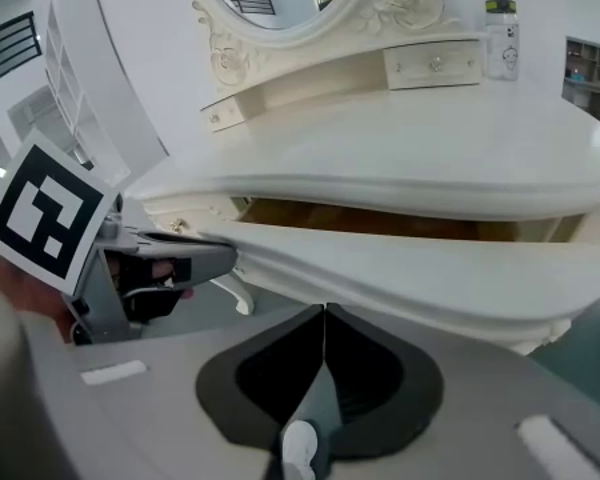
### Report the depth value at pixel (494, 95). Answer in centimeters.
15.8cm.

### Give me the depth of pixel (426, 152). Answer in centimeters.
12.4cm.

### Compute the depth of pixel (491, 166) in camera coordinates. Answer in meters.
0.090m.

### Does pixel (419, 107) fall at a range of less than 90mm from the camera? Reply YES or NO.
NO.

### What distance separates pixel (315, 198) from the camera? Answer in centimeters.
16.6cm.

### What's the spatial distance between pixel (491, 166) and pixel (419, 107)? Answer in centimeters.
16.1cm.

